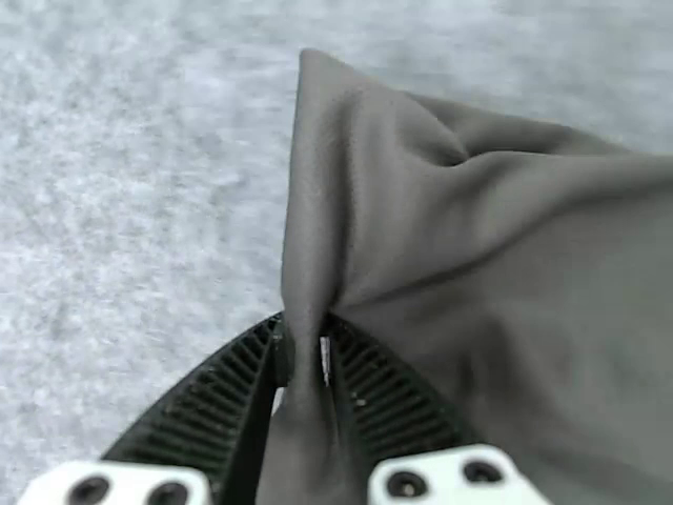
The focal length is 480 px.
Q: What's the camera depth reading for the point at (x=302, y=81) (meters)? Digits only.
A: 0.132
Q: Let me know the depth of the point at (x=644, y=54). I need it in meters. Digits only.
A: 0.152
Q: Calculate the distance from the point at (x=616, y=241) to the point at (x=539, y=469). I need it in meters. Digits only.
A: 0.084
Q: Out of the point at (x=347, y=288) and the point at (x=177, y=420), which one is the farther away?
A: point at (x=347, y=288)
Q: Give me the range from the camera to the point at (x=509, y=310). I need it in meters. Digits only.
A: 0.157
